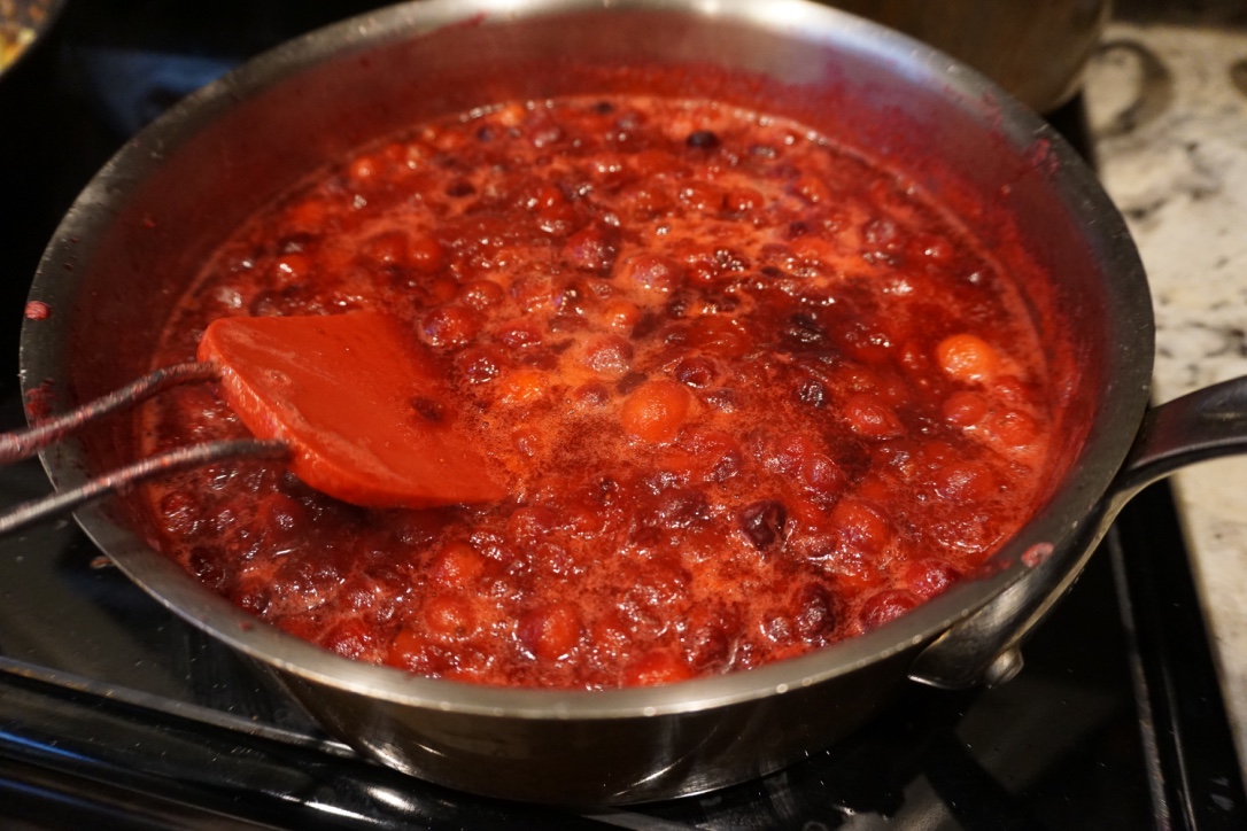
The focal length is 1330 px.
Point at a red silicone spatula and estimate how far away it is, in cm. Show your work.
Location: (350, 409)
Edges: (208, 326), (503, 496)
Size in pixels = sqrt((503 - 208)**2 + (496 - 326)**2) = 340 px
True size ~ 8.0 cm
Distance = focal length * true size / size in pixels = 1330 * 8.0 / 340 = 31.3 cm
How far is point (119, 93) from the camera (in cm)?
46.4
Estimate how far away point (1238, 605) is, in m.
0.35
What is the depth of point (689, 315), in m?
0.37
